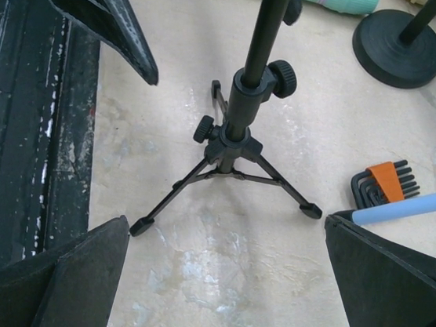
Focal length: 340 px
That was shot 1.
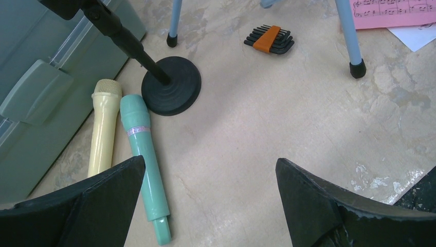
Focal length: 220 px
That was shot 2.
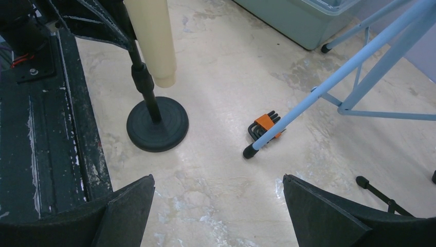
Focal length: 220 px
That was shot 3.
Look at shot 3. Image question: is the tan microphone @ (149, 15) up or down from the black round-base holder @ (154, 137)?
up
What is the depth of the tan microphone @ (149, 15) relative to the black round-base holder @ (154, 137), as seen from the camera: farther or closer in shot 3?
closer
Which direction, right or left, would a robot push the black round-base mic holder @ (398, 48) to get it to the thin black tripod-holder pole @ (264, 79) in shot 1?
left
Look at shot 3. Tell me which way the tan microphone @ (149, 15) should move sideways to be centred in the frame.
right
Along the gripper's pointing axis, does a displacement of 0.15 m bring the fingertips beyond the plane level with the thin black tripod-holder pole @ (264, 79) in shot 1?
yes
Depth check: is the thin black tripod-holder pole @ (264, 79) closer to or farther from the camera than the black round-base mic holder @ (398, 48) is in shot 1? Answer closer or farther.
closer
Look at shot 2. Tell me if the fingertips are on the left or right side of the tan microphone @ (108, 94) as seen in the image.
right
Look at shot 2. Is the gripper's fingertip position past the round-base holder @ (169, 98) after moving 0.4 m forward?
yes
